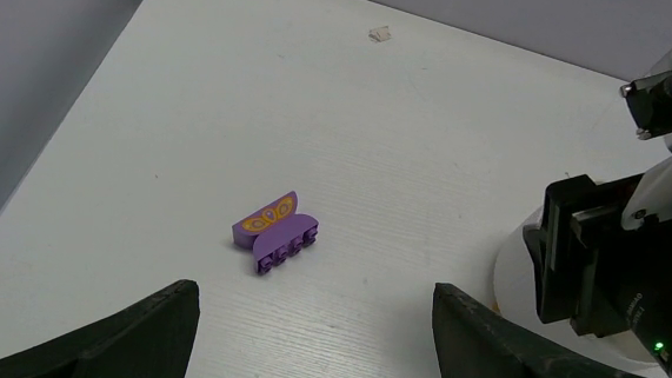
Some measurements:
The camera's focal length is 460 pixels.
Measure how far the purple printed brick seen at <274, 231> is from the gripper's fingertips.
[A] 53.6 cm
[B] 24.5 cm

B

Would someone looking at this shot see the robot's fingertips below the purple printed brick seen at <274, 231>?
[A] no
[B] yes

B

